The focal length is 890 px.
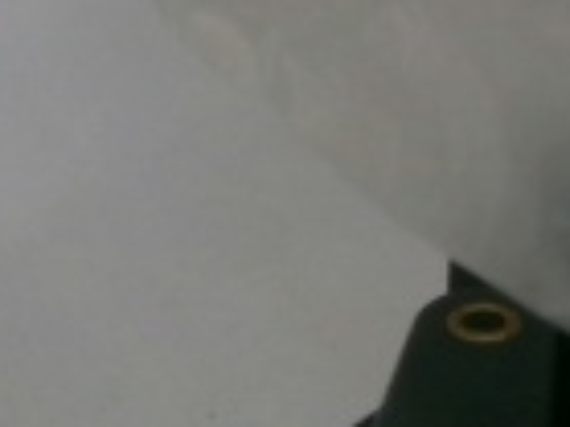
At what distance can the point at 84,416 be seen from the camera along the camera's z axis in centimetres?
17.7

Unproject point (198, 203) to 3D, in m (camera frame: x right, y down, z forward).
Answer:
(-0.017, -0.003, 0.196)

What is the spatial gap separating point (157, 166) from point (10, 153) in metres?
0.03

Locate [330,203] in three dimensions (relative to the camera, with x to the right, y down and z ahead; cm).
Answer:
(1.0, -0.2, 19.5)

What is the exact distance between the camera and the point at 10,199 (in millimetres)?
198

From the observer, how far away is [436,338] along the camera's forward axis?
0.08 m

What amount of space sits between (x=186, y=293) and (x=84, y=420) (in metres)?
0.03

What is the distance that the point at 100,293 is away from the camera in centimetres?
18.8

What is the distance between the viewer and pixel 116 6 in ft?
0.72

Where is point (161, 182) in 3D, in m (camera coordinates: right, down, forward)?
(-0.025, -0.007, 0.199)

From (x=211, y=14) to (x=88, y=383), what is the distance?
0.09 metres

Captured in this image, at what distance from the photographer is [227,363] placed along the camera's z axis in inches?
7.10

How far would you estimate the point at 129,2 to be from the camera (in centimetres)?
22.0

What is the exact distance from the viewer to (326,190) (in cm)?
19.7

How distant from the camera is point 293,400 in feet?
0.58
